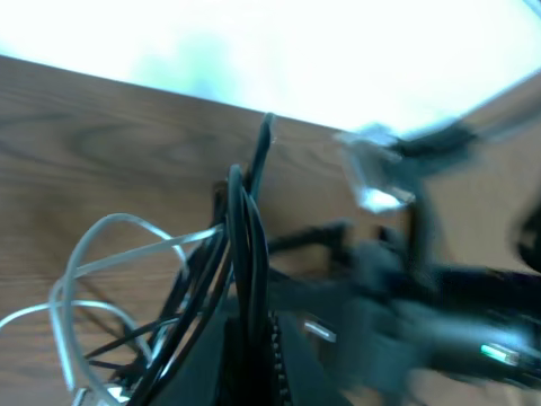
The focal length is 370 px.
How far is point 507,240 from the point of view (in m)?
0.78

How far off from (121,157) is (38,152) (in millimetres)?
91

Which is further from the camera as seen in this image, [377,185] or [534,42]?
[534,42]

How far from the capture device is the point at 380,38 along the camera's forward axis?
54.3cm

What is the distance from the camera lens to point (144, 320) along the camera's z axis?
1.284 feet

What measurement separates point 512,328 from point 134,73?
1.599 feet

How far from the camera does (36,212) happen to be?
364 mm

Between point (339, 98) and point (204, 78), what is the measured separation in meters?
0.26

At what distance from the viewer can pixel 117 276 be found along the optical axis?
391 millimetres

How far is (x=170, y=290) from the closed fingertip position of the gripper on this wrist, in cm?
35.1

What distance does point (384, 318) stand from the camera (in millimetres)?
157

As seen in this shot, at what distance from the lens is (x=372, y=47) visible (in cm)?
55.8

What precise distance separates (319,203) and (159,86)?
32.5 cm

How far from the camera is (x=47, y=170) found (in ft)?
1.27

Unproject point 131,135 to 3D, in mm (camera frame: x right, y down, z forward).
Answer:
(-181, -87, 468)

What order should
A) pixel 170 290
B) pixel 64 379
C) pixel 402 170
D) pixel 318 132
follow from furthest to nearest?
pixel 318 132
pixel 170 290
pixel 64 379
pixel 402 170

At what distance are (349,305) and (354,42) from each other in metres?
0.48

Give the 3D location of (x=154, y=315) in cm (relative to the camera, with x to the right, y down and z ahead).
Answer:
(-12.9, 12.5, 40.1)

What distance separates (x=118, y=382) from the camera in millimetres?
350

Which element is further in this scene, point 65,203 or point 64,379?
point 65,203

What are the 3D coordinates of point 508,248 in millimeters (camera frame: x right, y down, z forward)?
(497, 95, 782)

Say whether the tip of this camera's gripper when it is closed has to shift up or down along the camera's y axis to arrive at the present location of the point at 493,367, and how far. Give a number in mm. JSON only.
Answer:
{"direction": "down", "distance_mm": 43}

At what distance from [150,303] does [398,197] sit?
0.32m

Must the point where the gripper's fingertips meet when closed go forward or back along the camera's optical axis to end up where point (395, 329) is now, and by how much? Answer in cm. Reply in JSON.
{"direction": "forward", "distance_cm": 6.8}

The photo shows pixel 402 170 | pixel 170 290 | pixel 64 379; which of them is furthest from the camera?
pixel 170 290

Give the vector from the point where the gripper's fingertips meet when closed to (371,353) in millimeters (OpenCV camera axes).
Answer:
(47, 29, 58)
